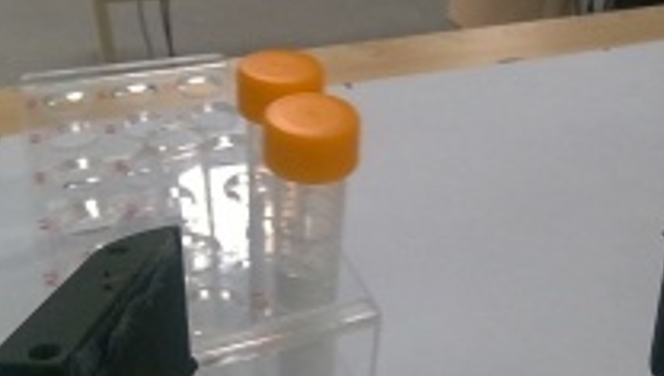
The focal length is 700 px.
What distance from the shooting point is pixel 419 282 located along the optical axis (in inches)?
11.27

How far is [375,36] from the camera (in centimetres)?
227.2

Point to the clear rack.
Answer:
(202, 342)

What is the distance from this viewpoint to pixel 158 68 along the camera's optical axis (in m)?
0.28

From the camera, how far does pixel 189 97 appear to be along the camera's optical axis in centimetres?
26.2

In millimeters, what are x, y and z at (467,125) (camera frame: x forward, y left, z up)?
(398, -77, 34)

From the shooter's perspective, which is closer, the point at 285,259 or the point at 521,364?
the point at 285,259

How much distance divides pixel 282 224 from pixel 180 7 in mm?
2377

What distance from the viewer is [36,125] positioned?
0.24 meters

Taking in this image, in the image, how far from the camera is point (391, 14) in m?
2.46

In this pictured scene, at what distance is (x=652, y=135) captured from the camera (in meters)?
0.40

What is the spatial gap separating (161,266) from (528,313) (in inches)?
8.42

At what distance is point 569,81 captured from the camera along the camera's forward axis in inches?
17.89

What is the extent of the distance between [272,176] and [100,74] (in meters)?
0.15

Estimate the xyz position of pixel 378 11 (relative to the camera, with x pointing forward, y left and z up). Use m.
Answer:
(2.476, -0.162, 0.606)

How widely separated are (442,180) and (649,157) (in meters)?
0.12

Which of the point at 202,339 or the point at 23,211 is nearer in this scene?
the point at 202,339

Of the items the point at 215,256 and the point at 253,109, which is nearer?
the point at 253,109
